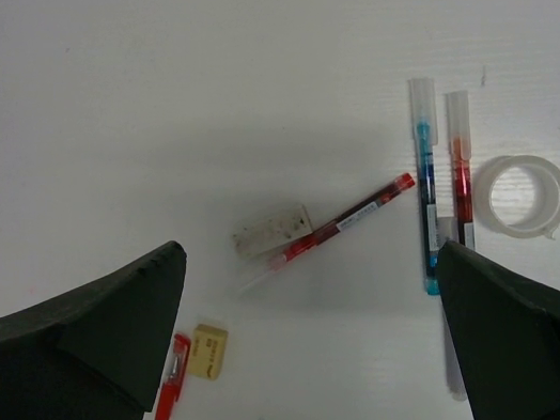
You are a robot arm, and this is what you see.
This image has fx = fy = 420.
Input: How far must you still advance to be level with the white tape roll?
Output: About 0.083m.
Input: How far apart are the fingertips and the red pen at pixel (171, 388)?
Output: About 0.217m.
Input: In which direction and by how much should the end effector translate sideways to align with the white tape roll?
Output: 0.150m right.
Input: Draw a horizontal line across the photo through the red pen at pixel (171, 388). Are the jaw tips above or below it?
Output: Above.
